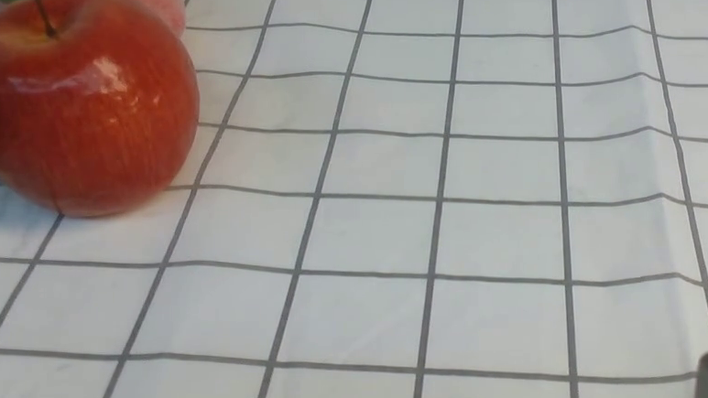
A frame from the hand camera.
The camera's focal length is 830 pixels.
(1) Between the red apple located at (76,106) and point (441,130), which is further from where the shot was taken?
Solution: Point (441,130) is more distant.
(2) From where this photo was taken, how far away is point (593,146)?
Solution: Depth: 32.8 cm.
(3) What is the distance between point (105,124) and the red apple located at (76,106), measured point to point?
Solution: It's about 1.0 cm.
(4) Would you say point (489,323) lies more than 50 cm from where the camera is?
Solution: no
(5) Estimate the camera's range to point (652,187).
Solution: The depth is 30.7 cm.
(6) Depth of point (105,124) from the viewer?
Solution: Somewhere near 28.6 cm.
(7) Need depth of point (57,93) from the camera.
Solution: It's about 28.2 cm away.
